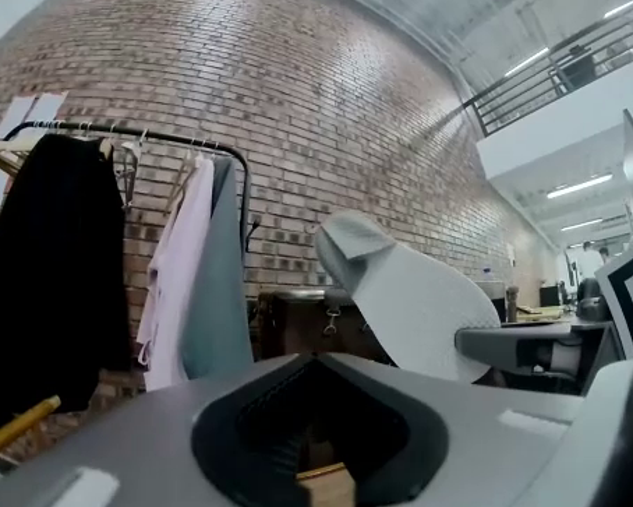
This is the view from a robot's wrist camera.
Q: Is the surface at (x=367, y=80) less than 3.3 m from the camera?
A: Yes.
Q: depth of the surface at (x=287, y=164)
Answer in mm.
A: 987 mm.
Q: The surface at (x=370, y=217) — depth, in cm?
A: 116.8 cm.
